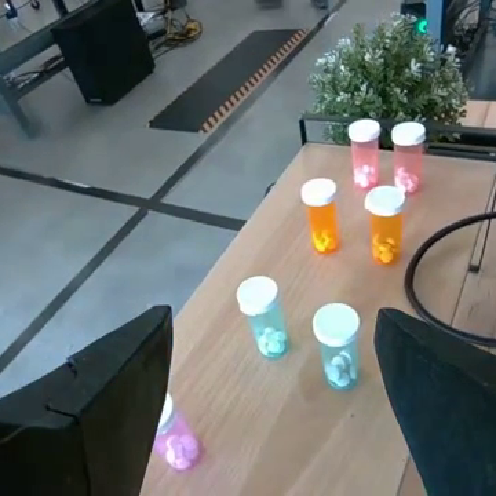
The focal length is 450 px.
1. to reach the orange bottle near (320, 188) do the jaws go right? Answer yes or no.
yes
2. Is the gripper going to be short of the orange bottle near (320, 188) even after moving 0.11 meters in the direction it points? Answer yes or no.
yes
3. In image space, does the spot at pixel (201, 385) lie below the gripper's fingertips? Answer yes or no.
Yes.
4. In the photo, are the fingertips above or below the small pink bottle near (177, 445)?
The fingertips appear above the small pink bottle near (177, 445) in the photo.
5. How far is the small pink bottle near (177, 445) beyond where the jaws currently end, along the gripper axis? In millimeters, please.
The small pink bottle near (177, 445): 112 millimeters.
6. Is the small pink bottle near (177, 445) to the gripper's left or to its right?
The small pink bottle near (177, 445)? left.
